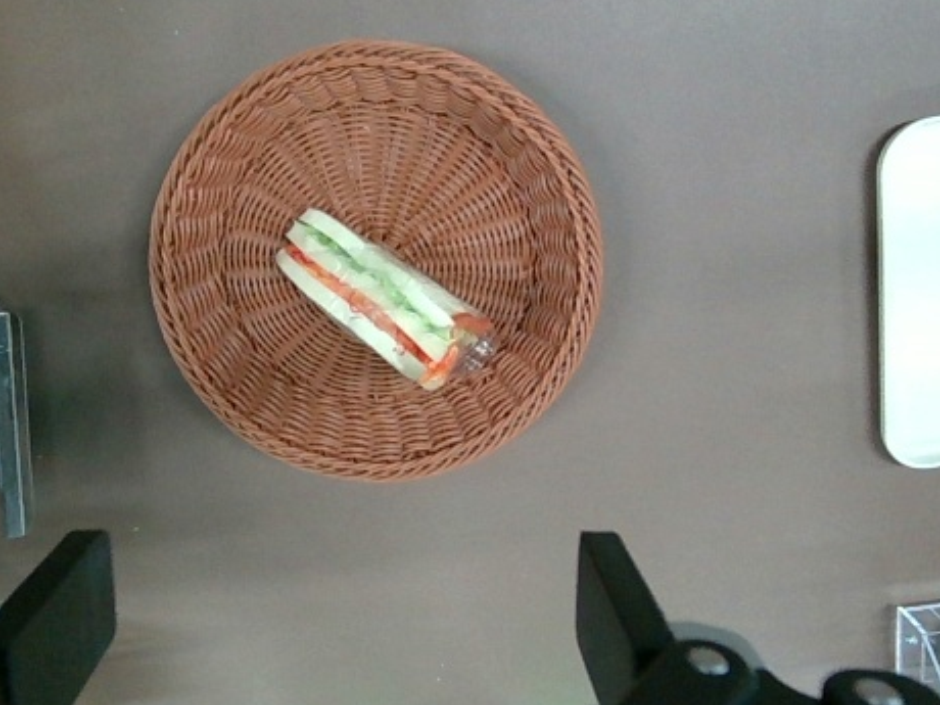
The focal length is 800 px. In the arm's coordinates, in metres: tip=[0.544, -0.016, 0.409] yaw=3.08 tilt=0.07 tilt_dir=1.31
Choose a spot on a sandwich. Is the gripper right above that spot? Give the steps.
Sandwich: pixel (383, 297)
Going straight down, the gripper lands at: (397, 233)
Error right in the picture ~ -0.006 m
Error up in the picture ~ -0.026 m
Picture right, in the arm's axes = (cos(yaw), sin(yaw)) = (cos(3.08), sin(3.08)) = (-0.998, 0.062)
Picture up, in the arm's axes = (-sin(yaw), cos(yaw)) = (-0.062, -0.998)
Move = error right * picture right + error up * picture up = -0.006 * (-0.998, 0.062) + (-0.026) * (-0.062, -0.998) = (0.008, 0.026) m
Target = tip + move = (0.544, -0.016) + (0.008, 0.026) = (0.552, 0.010) m
Distance to move = sqrt(0.008**2 + 0.026**2) = 0.027 m
Lined up (within 0.02 m)? 0.027 >= 0.02, so no
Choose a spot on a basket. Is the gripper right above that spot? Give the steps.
Basket: pixel (240, 135)
Going straight down, the gripper lands at: (397, 233)
Error right in the picture ~ -0.100 m
Error up in the picture ~ 0.068 m
Picture right, in the arm's axes = (cos(yaw), sin(yaw)) = (cos(3.08), sin(3.08)) = (-0.998, 0.062)
Picture up, in the arm's axes = (-sin(yaw), cos(yaw)) = (-0.062, -0.998)
Move = error right * picture right + error up * picture up = -0.100 * (-0.998, 0.062) + 0.068 * (-0.062, -0.998) = (0.096, -0.074) m
Target = tip + move = (0.544, -0.016) + (0.096, -0.074) = (0.640, -0.090) m
Distance to move = sqrt(0.096**2 + (-0.074)**2) = 0.121 m
Lined up (within 0.02 m)? 0.121 >= 0.02, so no
